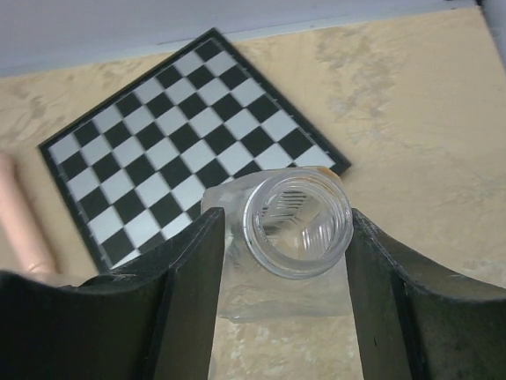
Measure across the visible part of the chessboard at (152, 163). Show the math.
Actual span ≈ 31.8 cm
Edge pixels: (66, 206), (284, 98)
Span in pixels = √((284 - 66)² + (206 - 98)²) = 243 px
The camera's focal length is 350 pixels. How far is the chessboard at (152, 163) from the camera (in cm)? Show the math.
Depth = focal length · actual span / span in pixels = 350 · 31.8 / 243 = 45.8 cm
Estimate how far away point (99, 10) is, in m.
0.522
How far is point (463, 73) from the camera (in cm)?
47.3
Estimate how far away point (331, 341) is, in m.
0.363
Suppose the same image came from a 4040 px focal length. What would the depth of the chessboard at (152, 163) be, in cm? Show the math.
Depth = focal length · actual span / span in pixels = 4040 · 31.8 / 243 = 528.7 cm
